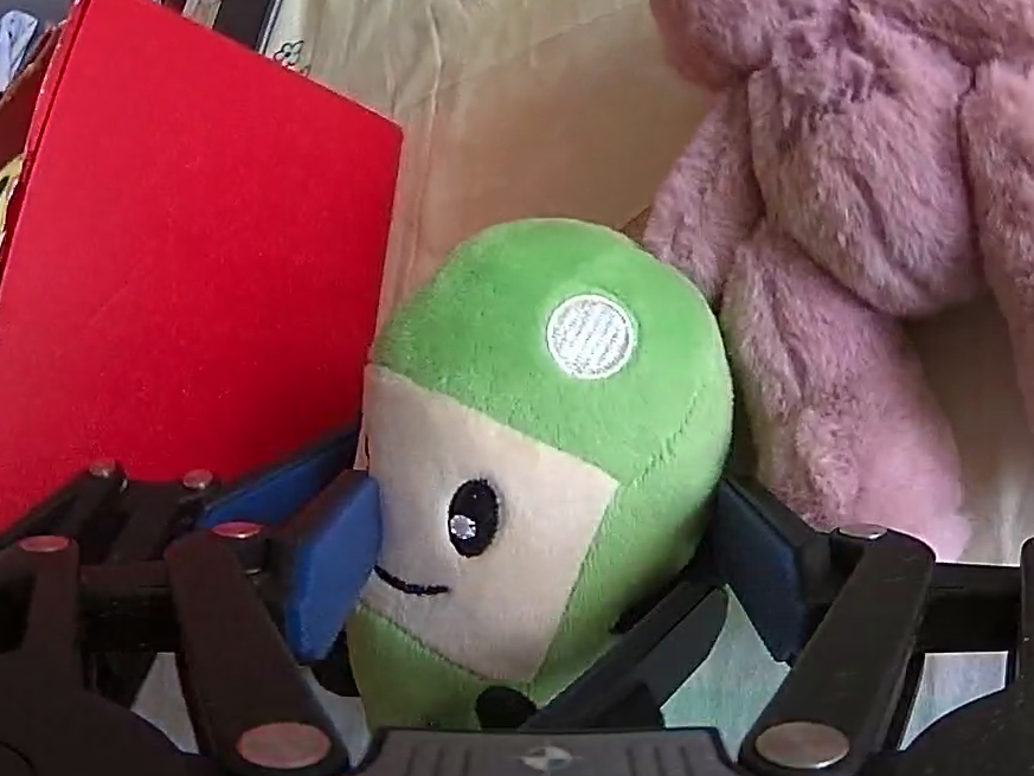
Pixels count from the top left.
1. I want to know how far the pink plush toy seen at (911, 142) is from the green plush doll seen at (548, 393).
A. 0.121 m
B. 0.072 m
B
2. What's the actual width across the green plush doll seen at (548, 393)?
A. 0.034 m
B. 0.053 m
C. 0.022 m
B
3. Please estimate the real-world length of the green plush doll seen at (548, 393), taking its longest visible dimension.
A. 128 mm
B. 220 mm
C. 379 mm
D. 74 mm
D
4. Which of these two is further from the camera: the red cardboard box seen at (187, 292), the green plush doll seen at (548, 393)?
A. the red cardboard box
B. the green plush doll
A
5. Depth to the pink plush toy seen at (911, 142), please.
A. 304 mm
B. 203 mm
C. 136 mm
C
